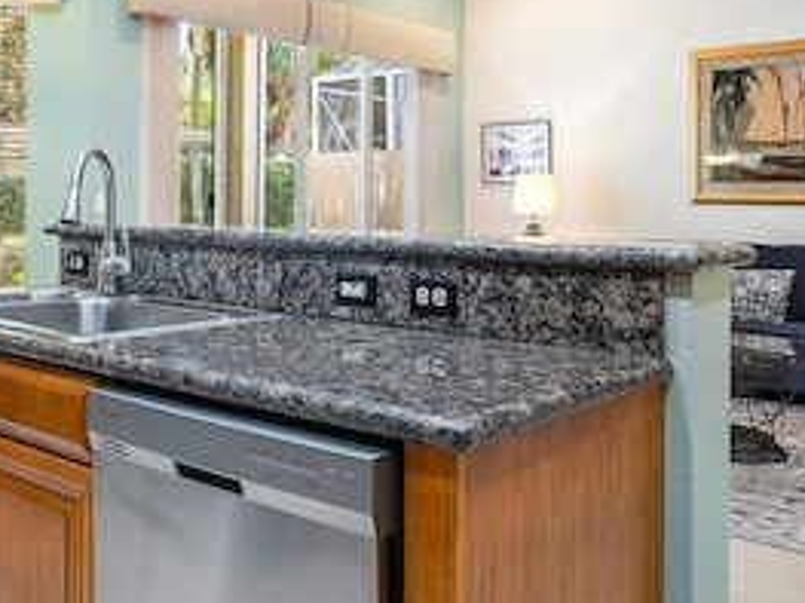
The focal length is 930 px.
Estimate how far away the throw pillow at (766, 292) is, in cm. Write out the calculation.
Opposite edges: (730, 293), (791, 293)
Physical size ≈ 33.2 cm
Size in the image = 791 - 730 = 61 px
Distance = focal length · physical size / size in the image = 930 · 33.2 / 61 = 506.2 cm
